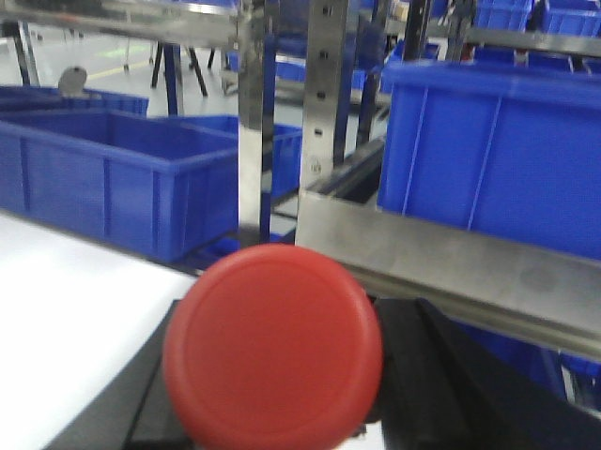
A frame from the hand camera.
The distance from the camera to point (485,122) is 0.44 metres.
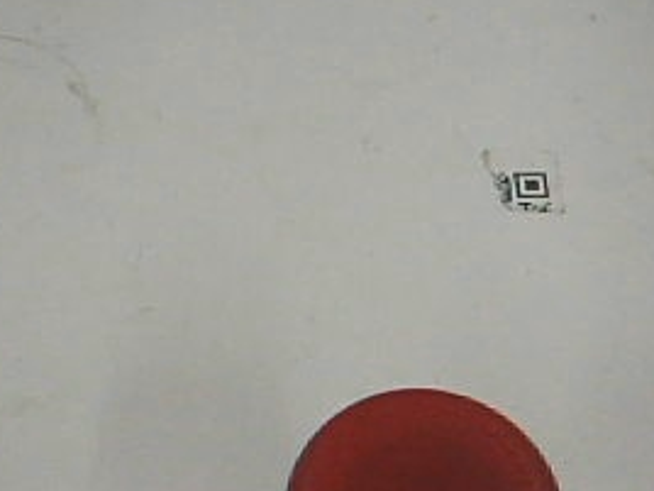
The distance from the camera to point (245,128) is 0.29 metres.
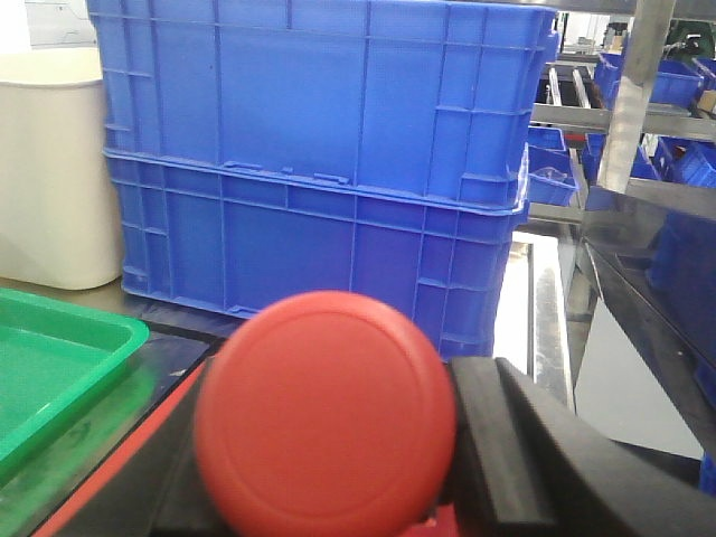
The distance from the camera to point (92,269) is 0.62 metres.
